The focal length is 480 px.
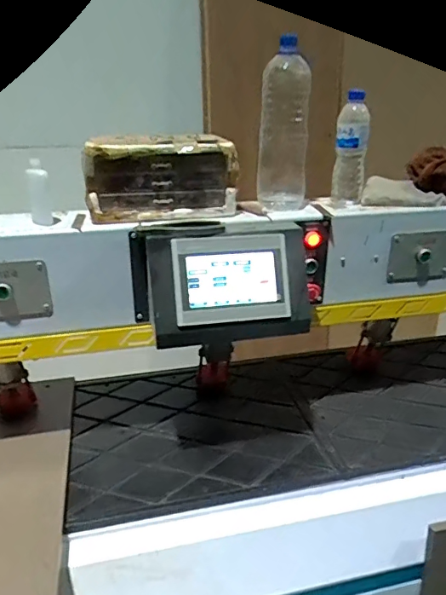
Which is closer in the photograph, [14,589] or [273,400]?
[14,589]

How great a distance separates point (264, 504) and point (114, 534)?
27.4 cm

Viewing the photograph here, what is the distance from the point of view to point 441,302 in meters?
1.10

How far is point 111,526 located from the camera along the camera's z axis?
0.83 meters

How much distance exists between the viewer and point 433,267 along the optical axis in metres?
1.02

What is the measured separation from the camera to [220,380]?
115.0 centimetres

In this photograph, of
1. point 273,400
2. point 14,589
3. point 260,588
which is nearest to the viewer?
point 14,589

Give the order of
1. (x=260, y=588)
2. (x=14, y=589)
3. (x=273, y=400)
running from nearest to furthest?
(x=14, y=589)
(x=260, y=588)
(x=273, y=400)

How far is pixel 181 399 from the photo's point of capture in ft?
3.81

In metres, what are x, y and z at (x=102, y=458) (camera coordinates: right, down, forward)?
(-0.242, 0.323, 0.960)

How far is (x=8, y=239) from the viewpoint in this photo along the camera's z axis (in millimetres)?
815

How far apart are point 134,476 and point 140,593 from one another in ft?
0.64

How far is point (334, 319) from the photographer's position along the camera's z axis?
1.01 meters

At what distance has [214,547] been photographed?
0.83 m

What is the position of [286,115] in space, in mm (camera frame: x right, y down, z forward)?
(116, -332, 873)

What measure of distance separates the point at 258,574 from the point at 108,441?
1.286 ft

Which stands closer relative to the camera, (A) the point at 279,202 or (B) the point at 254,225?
(B) the point at 254,225

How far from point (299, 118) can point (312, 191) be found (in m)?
0.22

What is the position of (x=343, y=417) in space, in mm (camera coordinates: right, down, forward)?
(269, 267, 1065)

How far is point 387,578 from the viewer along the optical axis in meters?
0.92

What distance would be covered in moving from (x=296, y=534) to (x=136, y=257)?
58.8cm

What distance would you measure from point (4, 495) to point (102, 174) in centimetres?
58.4
